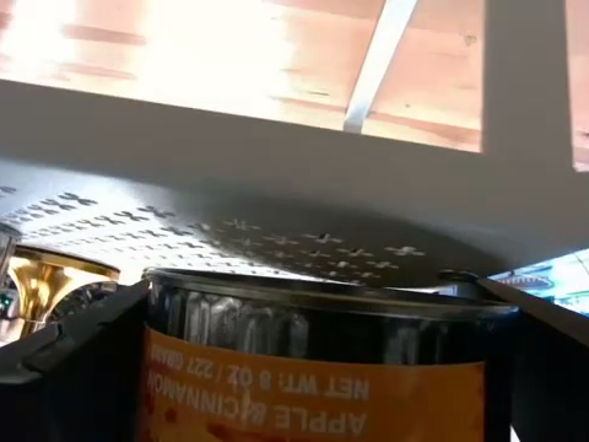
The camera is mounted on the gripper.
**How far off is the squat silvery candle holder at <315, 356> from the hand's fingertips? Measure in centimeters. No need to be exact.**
5 centimeters.

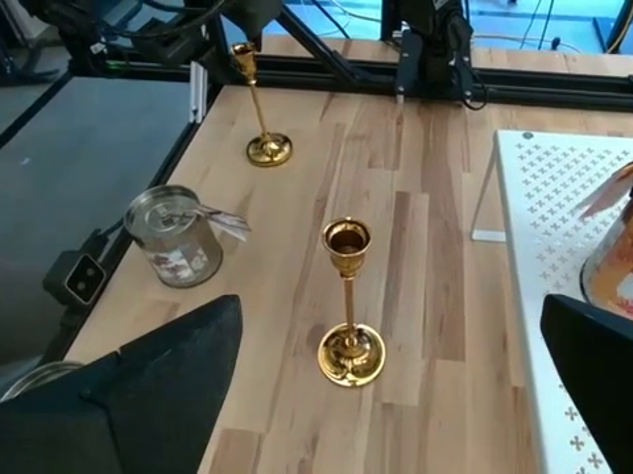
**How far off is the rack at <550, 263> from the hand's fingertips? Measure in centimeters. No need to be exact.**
24 centimeters.

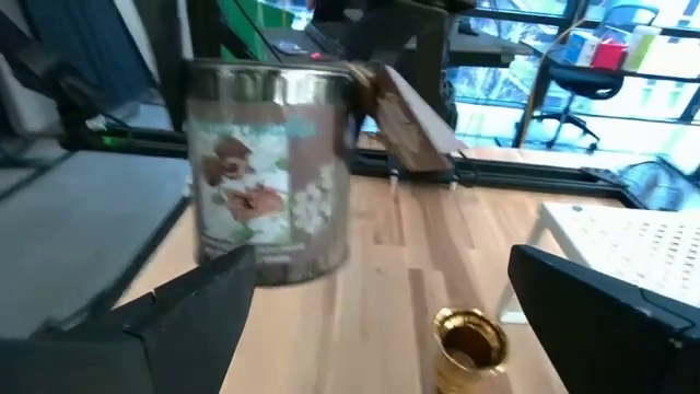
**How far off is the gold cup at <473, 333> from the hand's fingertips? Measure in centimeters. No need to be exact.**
8 centimeters.

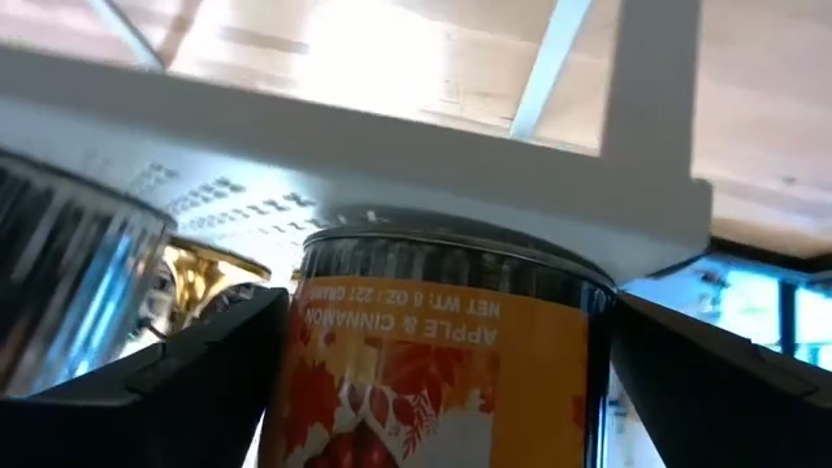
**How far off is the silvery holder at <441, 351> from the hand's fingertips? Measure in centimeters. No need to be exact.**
4 centimeters.

